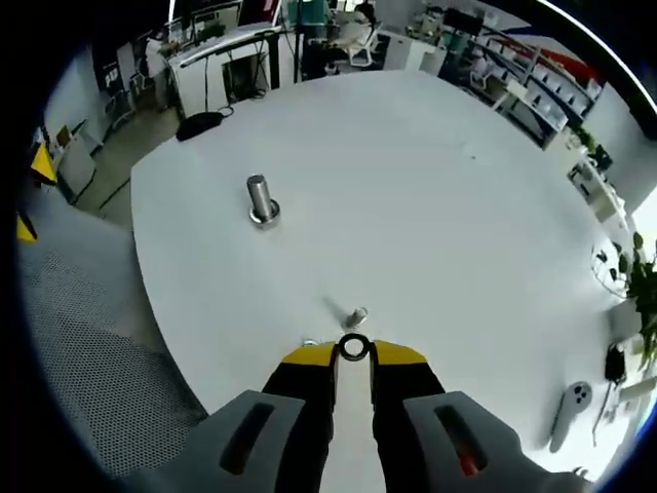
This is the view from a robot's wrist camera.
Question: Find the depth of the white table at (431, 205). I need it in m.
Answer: about 0.290m

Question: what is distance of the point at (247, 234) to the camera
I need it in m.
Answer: about 0.238m

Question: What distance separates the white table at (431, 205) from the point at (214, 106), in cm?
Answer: about 215.8cm

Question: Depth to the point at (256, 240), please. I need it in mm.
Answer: about 235mm

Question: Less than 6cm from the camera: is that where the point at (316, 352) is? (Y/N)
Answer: N

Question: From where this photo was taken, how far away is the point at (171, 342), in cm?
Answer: about 16.5cm

